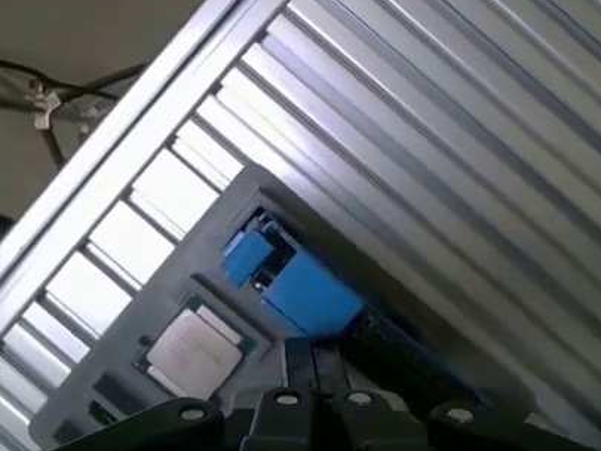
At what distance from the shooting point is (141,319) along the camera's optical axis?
1.084ft

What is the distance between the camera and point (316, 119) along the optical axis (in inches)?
13.19

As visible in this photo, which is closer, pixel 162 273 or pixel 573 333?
pixel 162 273

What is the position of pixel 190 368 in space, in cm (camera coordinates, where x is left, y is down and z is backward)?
(6.0, 7.8, -32.2)

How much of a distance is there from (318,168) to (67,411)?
0.197 metres

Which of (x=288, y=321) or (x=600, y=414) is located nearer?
(x=288, y=321)

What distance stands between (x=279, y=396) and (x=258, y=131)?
0.233m

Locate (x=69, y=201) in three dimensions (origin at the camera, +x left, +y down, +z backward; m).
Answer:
(0.134, -0.014, -0.331)

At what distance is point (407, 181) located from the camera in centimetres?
34.0

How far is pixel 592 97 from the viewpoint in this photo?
341 mm

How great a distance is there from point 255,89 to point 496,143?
14.1 centimetres

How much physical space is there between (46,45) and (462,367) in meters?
1.024

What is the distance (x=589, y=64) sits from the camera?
1.112 feet

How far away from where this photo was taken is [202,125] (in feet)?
1.090

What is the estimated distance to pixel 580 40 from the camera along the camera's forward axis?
0.338 m

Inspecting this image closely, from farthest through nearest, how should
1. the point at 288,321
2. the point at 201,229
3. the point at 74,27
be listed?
the point at 74,27 → the point at 201,229 → the point at 288,321

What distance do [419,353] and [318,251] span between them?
0.479ft

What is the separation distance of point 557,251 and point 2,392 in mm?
331

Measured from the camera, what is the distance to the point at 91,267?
0.334 meters

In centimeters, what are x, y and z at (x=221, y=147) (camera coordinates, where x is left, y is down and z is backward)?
(4.5, -4.5, -33.4)

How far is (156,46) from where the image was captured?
1.087 meters

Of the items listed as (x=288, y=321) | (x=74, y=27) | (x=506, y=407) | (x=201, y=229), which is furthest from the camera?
(x=74, y=27)

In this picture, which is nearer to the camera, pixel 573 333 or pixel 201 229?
pixel 201 229
